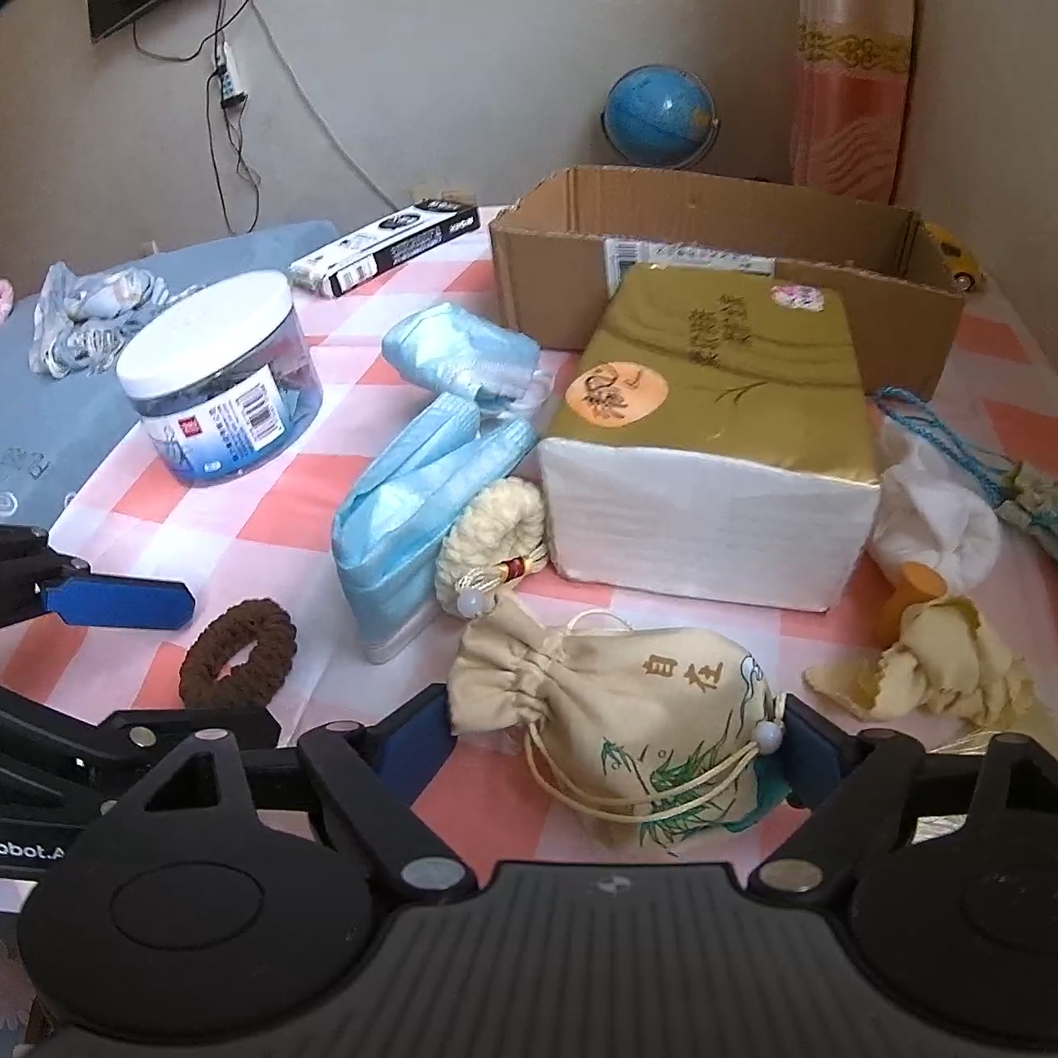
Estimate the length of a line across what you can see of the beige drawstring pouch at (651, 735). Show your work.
Real size: about 7.4 cm
Opposite edges: (448, 695), (777, 760)
Size in the image = sqrt((777 - 448)^2 + (760 - 695)^2) = 335 px
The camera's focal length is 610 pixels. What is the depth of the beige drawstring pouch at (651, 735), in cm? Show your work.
Depth = focal length * real size / size in the image = 610 * 7.4 / 335 = 13.5 cm
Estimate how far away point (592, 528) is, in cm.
18.2
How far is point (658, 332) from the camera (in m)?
0.197
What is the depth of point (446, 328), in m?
0.207
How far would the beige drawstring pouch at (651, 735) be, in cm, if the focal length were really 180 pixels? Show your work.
Depth = focal length * real size / size in the image = 180 * 7.4 / 335 = 4.0 cm
